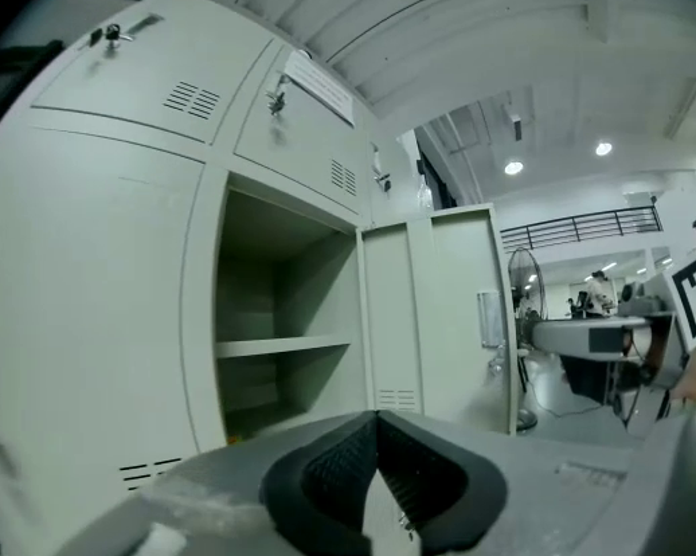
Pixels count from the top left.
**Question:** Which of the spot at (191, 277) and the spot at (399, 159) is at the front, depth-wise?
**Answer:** the spot at (191, 277)

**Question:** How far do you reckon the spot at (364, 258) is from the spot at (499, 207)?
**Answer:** about 6174 millimeters

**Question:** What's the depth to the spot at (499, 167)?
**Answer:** about 4129 millimeters

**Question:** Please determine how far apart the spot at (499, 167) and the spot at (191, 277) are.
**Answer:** about 6288 millimeters

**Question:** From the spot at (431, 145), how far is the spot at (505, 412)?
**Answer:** about 4747 millimeters

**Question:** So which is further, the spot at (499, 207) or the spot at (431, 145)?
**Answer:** the spot at (499, 207)

